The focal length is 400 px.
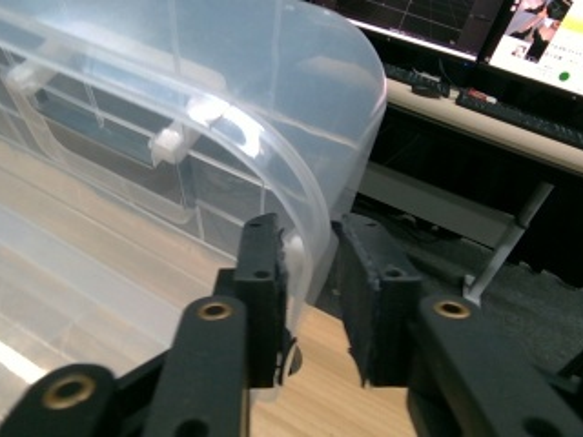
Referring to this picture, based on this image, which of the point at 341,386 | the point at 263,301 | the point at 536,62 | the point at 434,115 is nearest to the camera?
the point at 263,301

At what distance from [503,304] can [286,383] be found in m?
1.613

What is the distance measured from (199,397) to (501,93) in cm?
159.5

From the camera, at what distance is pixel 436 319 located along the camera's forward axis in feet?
0.224

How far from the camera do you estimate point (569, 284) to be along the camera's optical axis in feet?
6.394

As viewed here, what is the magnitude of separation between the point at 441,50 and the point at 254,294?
1491 mm

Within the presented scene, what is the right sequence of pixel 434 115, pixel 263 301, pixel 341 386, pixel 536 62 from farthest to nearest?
pixel 536 62 → pixel 434 115 → pixel 341 386 → pixel 263 301

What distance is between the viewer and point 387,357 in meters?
0.077

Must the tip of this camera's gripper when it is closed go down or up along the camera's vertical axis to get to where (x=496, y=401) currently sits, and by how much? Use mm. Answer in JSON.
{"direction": "down", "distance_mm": 17}

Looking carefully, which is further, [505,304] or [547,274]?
[547,274]

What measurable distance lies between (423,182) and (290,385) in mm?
1363

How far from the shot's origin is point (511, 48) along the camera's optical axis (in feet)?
4.178

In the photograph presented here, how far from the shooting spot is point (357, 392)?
372 mm

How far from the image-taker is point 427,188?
5.163ft

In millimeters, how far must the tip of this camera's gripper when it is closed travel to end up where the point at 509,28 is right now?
1451

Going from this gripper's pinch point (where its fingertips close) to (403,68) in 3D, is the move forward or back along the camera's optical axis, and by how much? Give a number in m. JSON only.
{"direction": "forward", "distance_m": 1.332}

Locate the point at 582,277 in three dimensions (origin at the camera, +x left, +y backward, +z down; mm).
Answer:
(-1368, -1902, 279)

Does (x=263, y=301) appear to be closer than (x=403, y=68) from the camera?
Yes

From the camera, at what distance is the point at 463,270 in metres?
1.824

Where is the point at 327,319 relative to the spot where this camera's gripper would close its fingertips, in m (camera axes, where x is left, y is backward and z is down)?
(-0.034, -0.327, 0.105)

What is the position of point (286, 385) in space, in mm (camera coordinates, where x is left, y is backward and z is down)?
(4, -358, 151)

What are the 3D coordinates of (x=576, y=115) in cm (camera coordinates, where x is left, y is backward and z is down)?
(-95.3, -134.9, -34.5)

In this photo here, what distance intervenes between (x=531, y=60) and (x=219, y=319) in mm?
1518

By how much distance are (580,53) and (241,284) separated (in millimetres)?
1527

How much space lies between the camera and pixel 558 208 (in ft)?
5.883

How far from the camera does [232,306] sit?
7.0 cm

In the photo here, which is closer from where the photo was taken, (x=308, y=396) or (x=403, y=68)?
(x=308, y=396)
